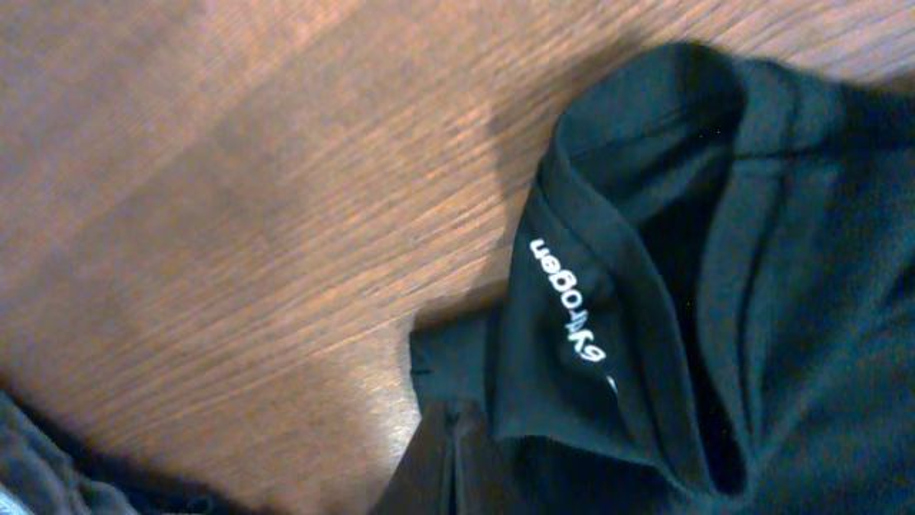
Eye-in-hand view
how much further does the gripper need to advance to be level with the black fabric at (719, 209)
About 6.1 centimeters along the axis.
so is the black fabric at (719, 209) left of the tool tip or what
nope
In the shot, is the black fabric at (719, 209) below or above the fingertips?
In the shot, the black fabric at (719, 209) is above the fingertips.
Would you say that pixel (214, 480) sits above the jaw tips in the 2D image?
Nope.
